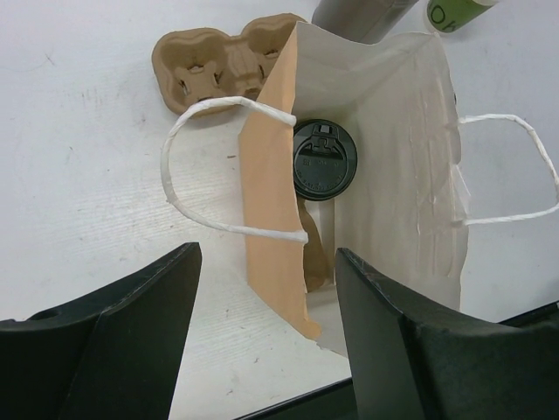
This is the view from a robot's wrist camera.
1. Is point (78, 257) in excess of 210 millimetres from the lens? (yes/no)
Yes.
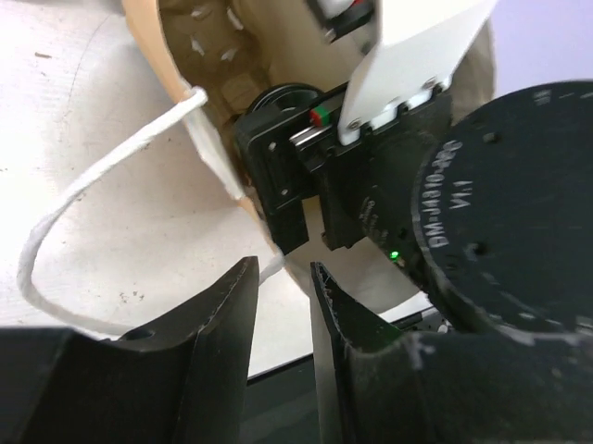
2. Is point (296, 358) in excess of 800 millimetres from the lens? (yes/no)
No.
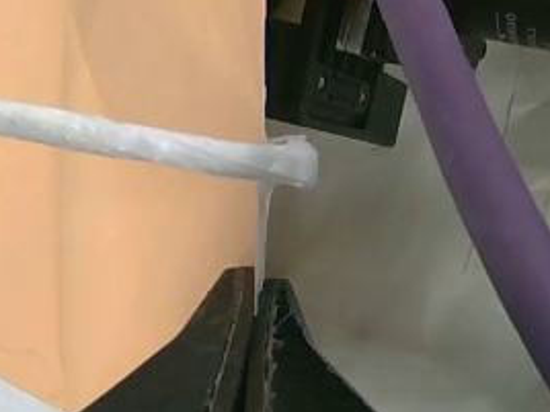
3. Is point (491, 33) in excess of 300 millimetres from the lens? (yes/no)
No.
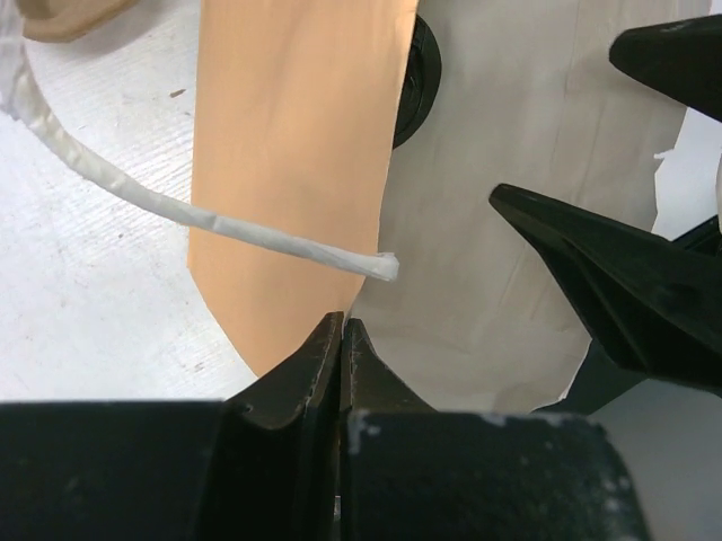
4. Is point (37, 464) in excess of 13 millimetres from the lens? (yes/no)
Yes.
